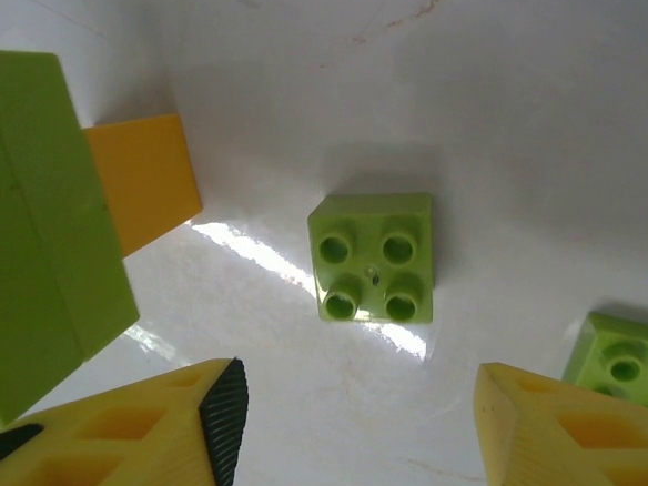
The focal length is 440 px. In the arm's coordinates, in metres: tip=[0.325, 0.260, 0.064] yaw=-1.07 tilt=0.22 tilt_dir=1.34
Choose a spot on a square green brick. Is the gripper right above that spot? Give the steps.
Square green brick: pixel (373, 257)
Going straight down, the gripper lands at: (374, 319)
Offset right in the picture: about 0.000 m
Offset up in the picture: about 0.018 m
Picture right, in the arm's axes = (cos(yaw), sin(yaw)) = (cos(-1.07), sin(-1.07)) = (0.480, -0.877)
Picture up, in the arm's axes = (-sin(yaw), cos(yaw)) = (0.877, 0.480)
Move = offset right * picture right + offset up * picture up = 0.000 * (0.480, -0.877) + 0.018 * (0.877, 0.480) = (0.016, 0.009) m
Goal = tip + move = (0.325, 0.260) + (0.016, 0.009) = (0.341, 0.269) m
Distance to move = sqrt(0.016^2 + 0.009^2) = 0.018 m
Lined up (within 0.02 m)? 0.018 < 0.02, so yes
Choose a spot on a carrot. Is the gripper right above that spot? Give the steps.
Carrot: pixel (144, 180)
Going straight down, the gripper lands at: (374, 319)
Offset right in the picture: about -0.062 m
Offset up in the picture: about 0.036 m
Picture right, in the arm's axes = (cos(yaw), sin(yaw)) = (cos(-1.07), sin(-1.07)) = (0.480, -0.877)
Picture up, in the arm's axes = (-sin(yaw), cos(yaw)) = (0.877, 0.480)
Move = offset right * picture right + offset up * picture up = -0.062 * (0.480, -0.877) + 0.036 * (0.877, 0.480) = (0.002, 0.072) m
Goal = tip + move = (0.325, 0.260) + (0.002, 0.072) = (0.327, 0.332) m
Distance to move = sqrt(0.002^2 + 0.072^2) = 0.072 m
Lined up (within 0.02 m)? 0.072 >= 0.02, so no
